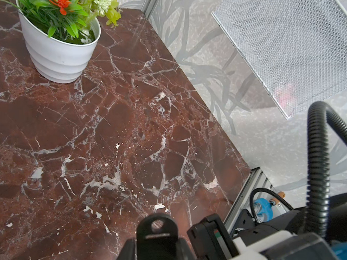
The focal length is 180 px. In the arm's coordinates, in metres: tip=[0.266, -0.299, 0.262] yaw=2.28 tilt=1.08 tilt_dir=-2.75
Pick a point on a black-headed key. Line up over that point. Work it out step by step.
Black-headed key: pixel (156, 259)
Going straight down, the gripper lands at: (154, 250)
Offset right in the picture ≈ 0.001 m
Offset up in the picture ≈ -0.003 m
Picture right, in the arm's axes = (cos(yaw), sin(yaw)) = (cos(2.28), sin(2.28)) = (-0.651, 0.759)
Picture up, in the arm's axes = (-sin(yaw), cos(yaw)) = (-0.759, -0.651)
Move = offset right × picture right + offset up × picture up = 0.001 × (-0.651, 0.759) + (-0.003) × (-0.759, -0.651) = (0.002, 0.003) m
New position = tip + move = (0.266, -0.299) + (0.002, 0.003) = (0.268, -0.296) m
Distance to move = √(0.002² + 0.003²) = 0.004 m
Already lined up (within 0.02 m)? 0.004 < 0.02, so yes
